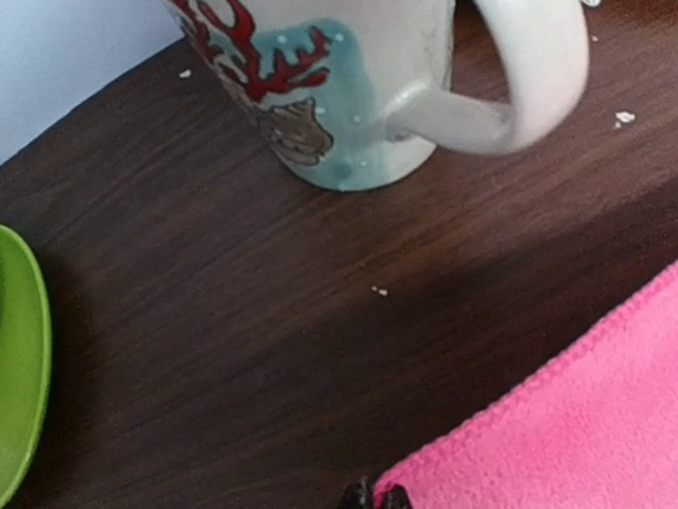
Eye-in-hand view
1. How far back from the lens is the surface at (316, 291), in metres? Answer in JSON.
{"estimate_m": 0.175}
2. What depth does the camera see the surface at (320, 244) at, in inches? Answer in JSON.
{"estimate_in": 7.1}
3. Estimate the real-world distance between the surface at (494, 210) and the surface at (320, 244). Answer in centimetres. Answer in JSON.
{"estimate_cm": 6.7}
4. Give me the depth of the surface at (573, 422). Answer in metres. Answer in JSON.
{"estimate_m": 0.149}
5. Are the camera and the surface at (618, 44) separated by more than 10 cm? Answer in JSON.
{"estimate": true}
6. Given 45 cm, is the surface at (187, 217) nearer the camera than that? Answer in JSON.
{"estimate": true}
